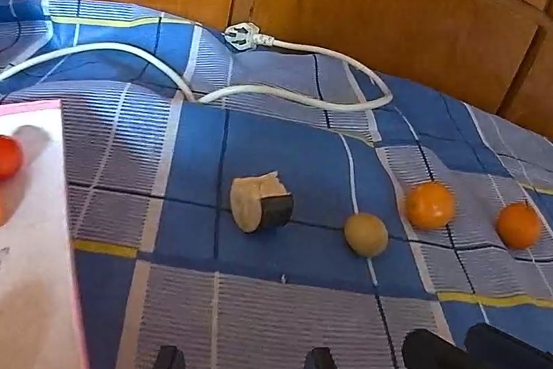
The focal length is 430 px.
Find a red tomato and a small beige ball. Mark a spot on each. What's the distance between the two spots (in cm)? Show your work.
Red tomato: pixel (2, 156), depth ≈ 21.9 cm
Small beige ball: pixel (366, 234), depth ≈ 24.5 cm
Difference in the image plane ≈ 22.1 cm
Depth difference = 24.5 - 21.9 = 2.6 cm
Distance = √(difference in the image plane² + depth difference²) = √(22.1² + 2.6²) = 22.3 cm
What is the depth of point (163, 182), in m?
0.262
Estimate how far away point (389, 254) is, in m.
0.260
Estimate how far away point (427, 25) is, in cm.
42.0
